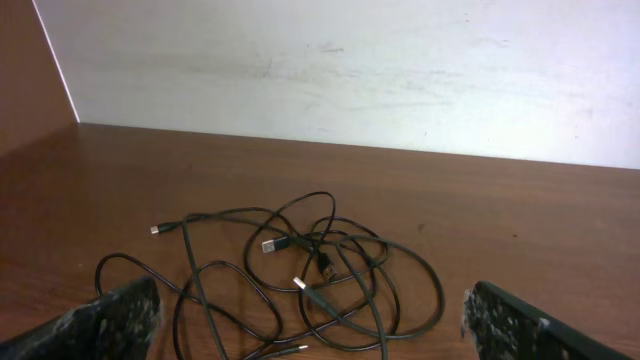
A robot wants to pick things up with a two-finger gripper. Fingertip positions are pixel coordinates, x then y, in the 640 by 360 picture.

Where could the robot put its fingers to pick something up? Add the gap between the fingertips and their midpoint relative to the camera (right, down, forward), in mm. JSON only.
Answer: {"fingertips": [[314, 325], [330, 298]], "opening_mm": 33, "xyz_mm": [2, 116, 286]}

